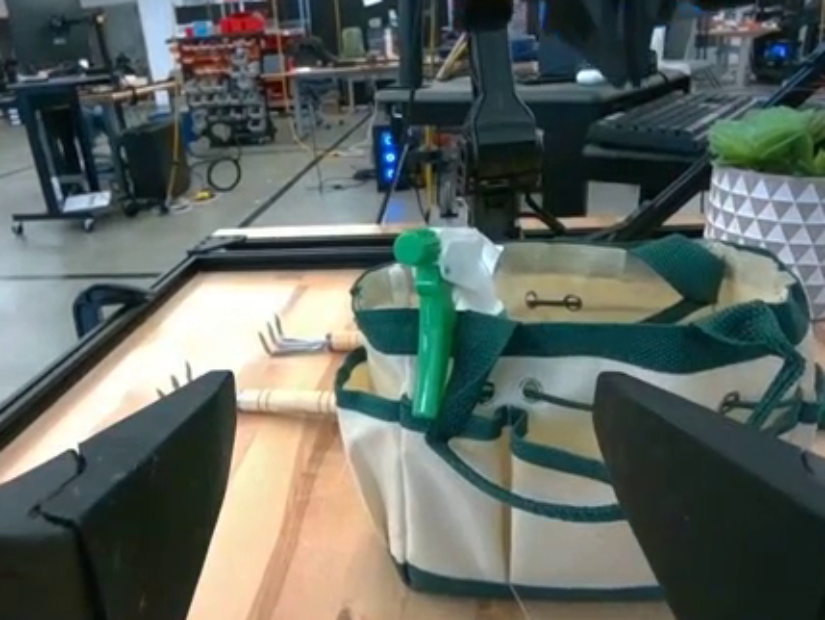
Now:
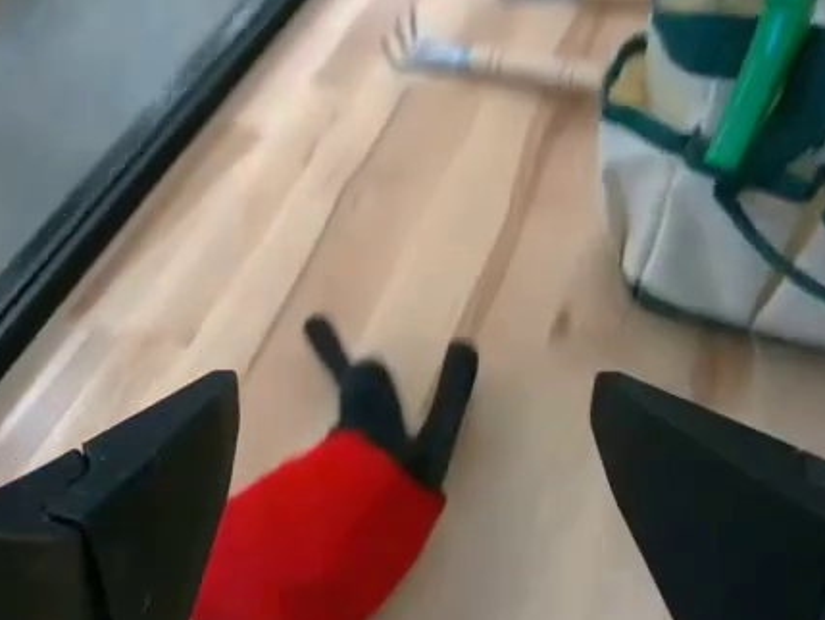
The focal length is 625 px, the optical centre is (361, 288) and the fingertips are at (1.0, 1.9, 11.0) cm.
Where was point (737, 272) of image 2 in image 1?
[475, 517]
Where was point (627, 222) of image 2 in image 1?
[383, 498]
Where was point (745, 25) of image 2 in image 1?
[412, 314]
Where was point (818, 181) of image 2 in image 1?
[500, 422]
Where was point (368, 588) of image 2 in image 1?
out of view
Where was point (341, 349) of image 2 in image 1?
out of view
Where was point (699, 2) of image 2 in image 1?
[384, 306]
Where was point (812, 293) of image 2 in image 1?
[531, 511]
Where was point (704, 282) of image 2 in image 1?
[456, 537]
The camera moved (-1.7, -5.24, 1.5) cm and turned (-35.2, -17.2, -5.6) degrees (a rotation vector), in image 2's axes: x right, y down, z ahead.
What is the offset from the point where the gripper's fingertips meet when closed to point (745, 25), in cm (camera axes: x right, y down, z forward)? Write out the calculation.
Same point in image 1: (412, 314)
Lens distortion: small
Without the rotation = (412, 314) rotated by (35.2, 17.2, 5.6) degrees = (668, -116)
Parallax in y = -116 - 25 = -141 px
Pixels from centre = -116 - 288 = -404 px
Depth = (focal length * move down - pixels from centre * move ahead) / parallax = (625 * (-5.24) - (-404) * 1.5) / (-141) = (-3275 - (-606)) / (-141) = -2669 / (-141) = 18.9 cm
Right of the camera: about 11.8 cm
Down from the camera: about -8.0 cm
Offset = (right, down, depth) - fingertips = (11.8, -8.0, 18.9) - (1.0, 1.9, 11.0) = (10.8, -9.9, 7.9) cm
If I closed now, would that point be between the fingertips? no
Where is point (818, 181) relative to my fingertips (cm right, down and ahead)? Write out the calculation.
Same point in image 1: (500, 422)
Lens distortion: small
Without the rotation = (500, 422) rotated by (35.2, 17.2, 5.6) degrees = (744, 38)
Parallax in y = 38 - 181 = -143 px
Pixels from centre = 38 - 288 = -250 px
Depth = (focal length * move down - pixels from centre * move ahead) / parallax = (625 * (-5.24) - (-250) * 1.5) / (-143) = (-3275 - (-375)) / (-143) = -2900 / (-143) = 20.3 cm
Right of the camera: about 15.0 cm
Down from the camera: about -3.5 cm
Offset = (right, down, depth) - fingertips = (15.0, -3.5, 20.3) - (1.0, 1.9, 11.0) = (14.0, -5.4, 9.3) cm
If I closed now, would that point be between the fingertips? no
